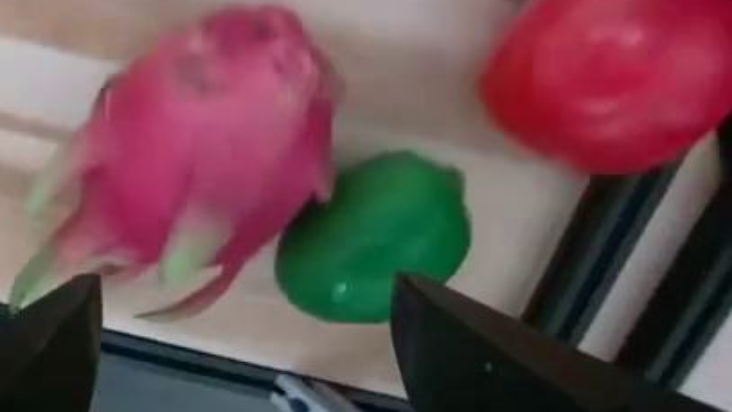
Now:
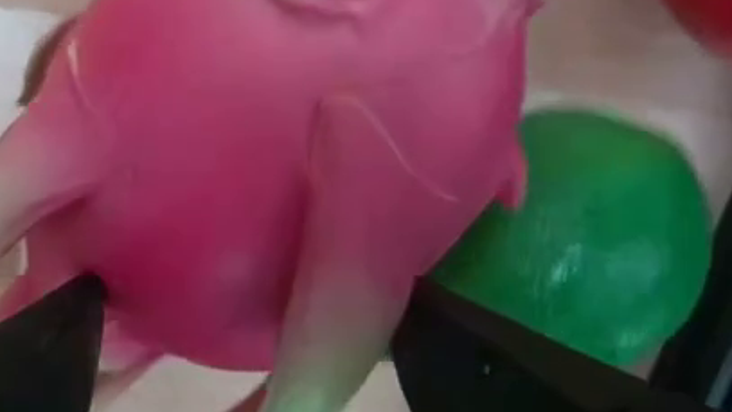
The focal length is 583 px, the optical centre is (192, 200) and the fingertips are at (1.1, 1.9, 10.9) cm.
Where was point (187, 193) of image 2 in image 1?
[144, 174]
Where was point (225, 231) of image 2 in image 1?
[160, 188]
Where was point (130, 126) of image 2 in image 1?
[125, 137]
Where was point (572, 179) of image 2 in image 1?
[385, 191]
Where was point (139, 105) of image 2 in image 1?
[126, 132]
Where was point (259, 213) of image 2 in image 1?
[173, 187]
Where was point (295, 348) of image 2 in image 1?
[175, 236]
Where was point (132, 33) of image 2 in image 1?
[130, 96]
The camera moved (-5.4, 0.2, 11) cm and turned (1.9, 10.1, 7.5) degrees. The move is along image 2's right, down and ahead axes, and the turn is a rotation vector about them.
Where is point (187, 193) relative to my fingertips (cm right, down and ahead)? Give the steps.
Same point in image 1: (144, 174)
Lens distortion: small
Corrected for the turn = (144, 174) rotated by (-1.9, -10.1, -7.5) degrees = (36, 206)
Disparity in x = 36 − 187 = -151 px
Pixels from centre = 36 − 192 = -156 px
Depth = (focal length × move right − pixels from centre × move ahead) ÷ disparity = (583 × (-5.4) − (-156) × 11) ÷ (-151) = (-3148.2 − (-1716)) ÷ (-151) = -1432.2 ÷ (-151) = 9.5 cm
Right of the camera = (x − centre x) × depth ÷ focal length = (187 − 192) × 9.5 ÷ 583 = -0.1 cm
Down from the camera = (y − centre y) × depth ÷ focal length = (193 − 200) × 9.5 ÷ 583 = -0.1 cm
Offset = (right, down, depth) − fingertips = (-0.1, -0.1, 9.5) − (1.1, 1.9, 10.9) = (-1.2, -2.0, -1.4) cm
Between the fingers? no
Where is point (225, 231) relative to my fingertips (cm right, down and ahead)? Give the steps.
Same point in image 1: (160, 188)
Lens distortion: small
Corrected for the turn = (160, 188) rotated by (-1.9, -10.1, -7.5) degrees = (55, 219)
Disparity in x = 55 − 225 = -170 px
Pixels from centre = 55 − 192 = -137 px
Depth = (focal length × move right − pixels from centre × move ahead) ÷ disparity = (583 × (-5.4) − (-137) × 11) ÷ (-170) = (-3148.2 − (-1507)) ÷ (-170) = -1641.2 ÷ (-170) = 9.7 cm
Right of the camera = (x − centre x) × depth ÷ focal length = (225 − 192) × 9.7 ÷ 583 = 0.5 cm
Down from the camera = (y − centre y) × depth ÷ focal length = (231 − 200) × 9.7 ÷ 583 = 0.5 cm
Offset = (right, down, depth) − fingertips = (0.5, 0.5, 9.7) − (1.1, 1.9, 10.9) = (-0.6, -1.4, -1.2) cm
Between the fingers? maybe
